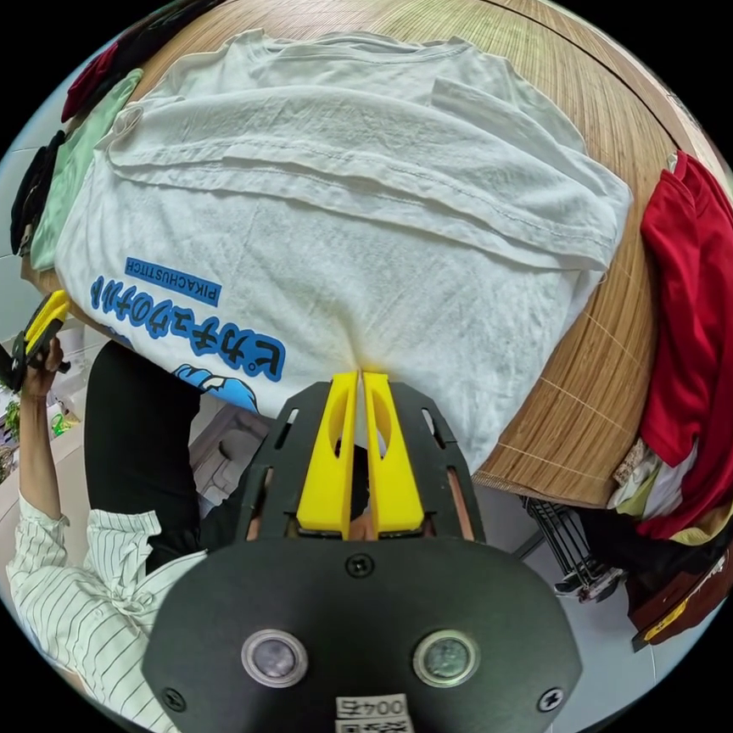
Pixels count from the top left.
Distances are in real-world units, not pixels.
Q: Say how far the spot at pixel column 454, row 316 is from the spot at pixel column 252, row 257.
A: Roughly 17.8 cm.
Q: Quick one: depth of the spot at pixel column 172, row 291?
A: I'd estimate 19.6 cm.
Q: At what distance from the camera does the spot at pixel column 454, row 316 appear?
A: I'd say 18.1 cm.
Q: Measure how much further back the spot at pixel column 252, row 257 is relative to the spot at pixel column 395, row 182.
A: About 2.5 cm further away.
